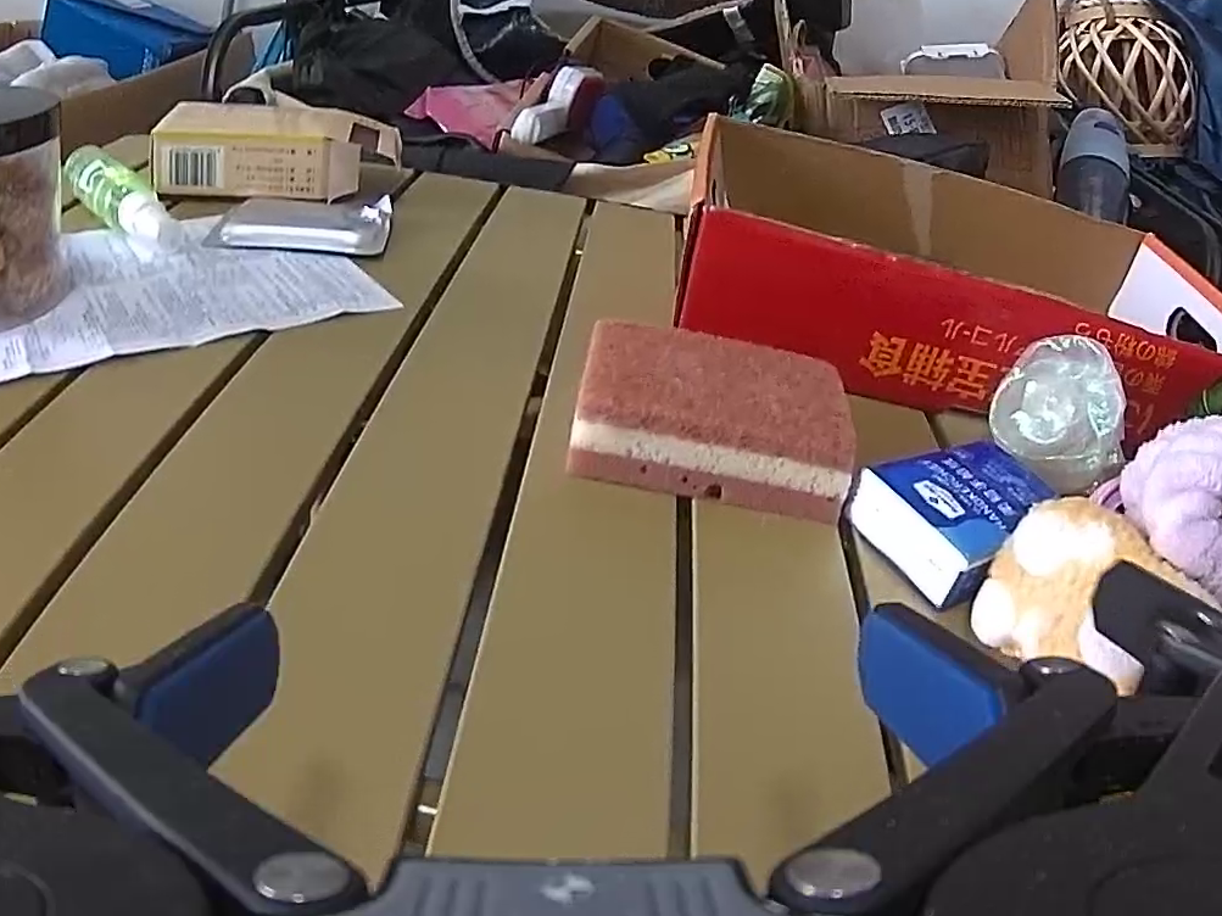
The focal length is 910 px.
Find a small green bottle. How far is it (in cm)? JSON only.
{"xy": [111, 185], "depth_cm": 44.2}
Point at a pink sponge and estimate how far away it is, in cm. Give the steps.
Position in the image: (708, 423)
Edges: (576, 393), (856, 448)
Size in the image = sqrt((856 - 576)^2 + (448 - 393)^2) = 285 px
Real size: about 9.9 cm
Distance from the camera = focal length * real size / size in the image = 910 * 9.9 / 285 = 31.6 cm
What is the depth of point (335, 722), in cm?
21.0
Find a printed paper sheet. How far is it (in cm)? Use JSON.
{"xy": [178, 307], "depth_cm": 38.3}
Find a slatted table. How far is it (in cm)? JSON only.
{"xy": [154, 502], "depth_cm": 27.0}
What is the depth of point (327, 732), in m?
0.206
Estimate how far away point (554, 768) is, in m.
0.209
